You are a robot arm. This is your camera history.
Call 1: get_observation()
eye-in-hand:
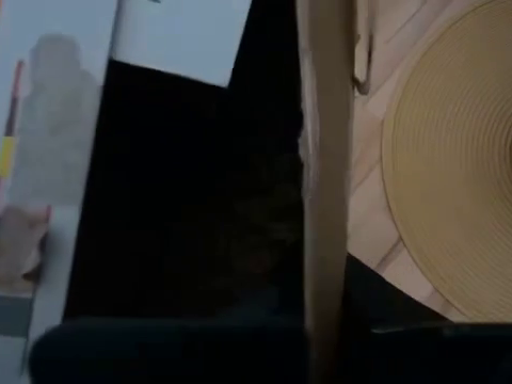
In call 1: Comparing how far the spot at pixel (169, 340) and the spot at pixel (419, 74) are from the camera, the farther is the spot at pixel (419, 74).
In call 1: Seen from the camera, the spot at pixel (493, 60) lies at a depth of 12.7 inches.
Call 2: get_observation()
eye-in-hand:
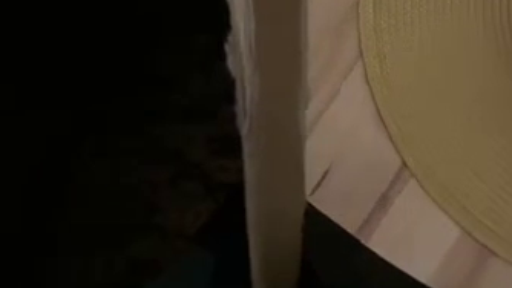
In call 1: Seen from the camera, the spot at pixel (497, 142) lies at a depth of 12.2 inches.
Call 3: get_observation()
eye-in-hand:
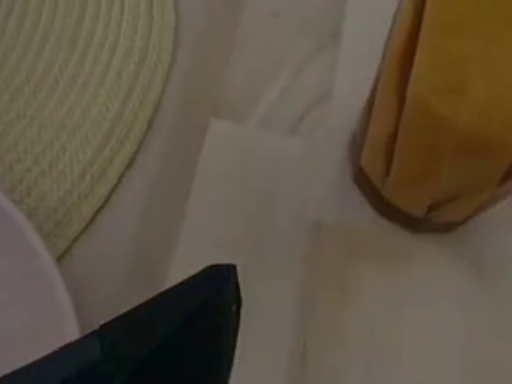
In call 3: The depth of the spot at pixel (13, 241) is 7.2 inches.
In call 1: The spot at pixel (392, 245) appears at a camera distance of 12.3 inches.
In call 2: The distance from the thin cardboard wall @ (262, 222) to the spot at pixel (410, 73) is 11.2 inches.
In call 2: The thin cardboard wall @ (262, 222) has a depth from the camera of 2.9 inches.
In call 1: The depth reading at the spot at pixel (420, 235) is 12.2 inches.
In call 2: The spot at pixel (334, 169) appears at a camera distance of 13.0 inches.
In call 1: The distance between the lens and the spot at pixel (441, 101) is 12.7 inches.
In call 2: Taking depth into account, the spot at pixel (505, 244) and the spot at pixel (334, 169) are 4.5 inches apart.
